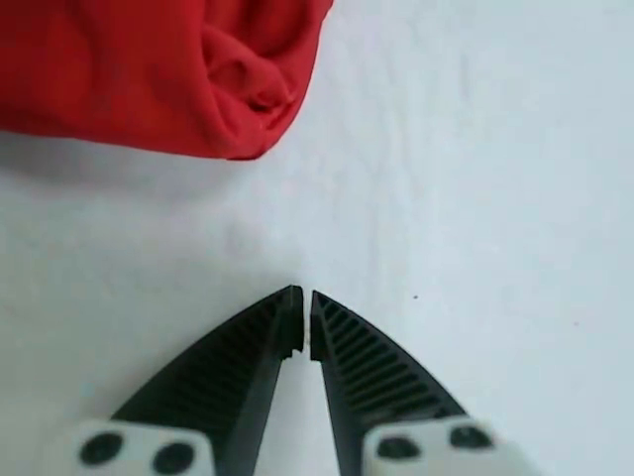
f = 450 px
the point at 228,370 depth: 3.7 inches.
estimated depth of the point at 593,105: 6.0 inches.
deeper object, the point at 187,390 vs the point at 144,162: The point at 144,162.
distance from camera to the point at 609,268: 6.0 inches.
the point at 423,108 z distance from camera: 5.5 inches.
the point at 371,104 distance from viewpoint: 5.4 inches.
